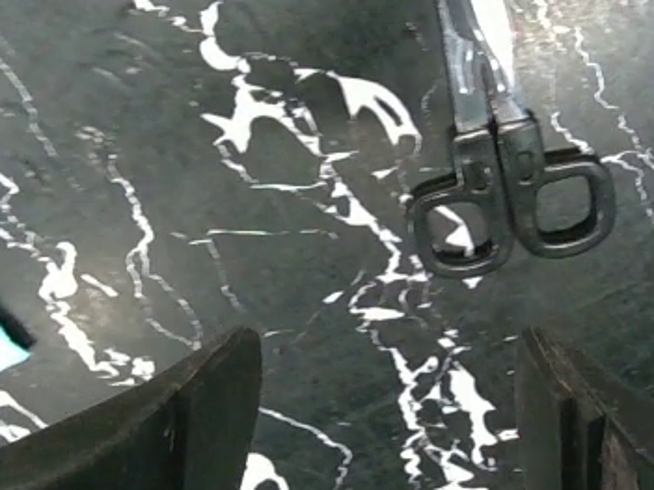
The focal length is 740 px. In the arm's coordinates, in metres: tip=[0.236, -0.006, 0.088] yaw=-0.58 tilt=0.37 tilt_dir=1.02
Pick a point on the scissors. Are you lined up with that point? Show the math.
Scissors: at (500, 185)
Going straight down, the gripper lands at: (394, 182)
Error right in the image: about 0.032 m
Error up in the image: about 0.001 m
Image right, in the arm's axes = (cos(yaw), sin(yaw)) = (cos(-0.58), sin(-0.58)) = (0.836, -0.548)
Image up, in the arm's axes = (-sin(yaw), cos(yaw)) = (0.548, 0.836)
Move = error right * image right + error up * image up = 0.032 * (0.836, -0.548) + 0.001 * (0.548, 0.836) = (0.027, -0.017) m
New position = tip + move = (0.236, -0.006) + (0.027, -0.017) = (0.263, -0.023) m
Length of the move = sqrt(0.027^2 + (-0.017)^2) = 0.032 m
Lined up (within 0.02 m)? 0.032 >= 0.02, so no
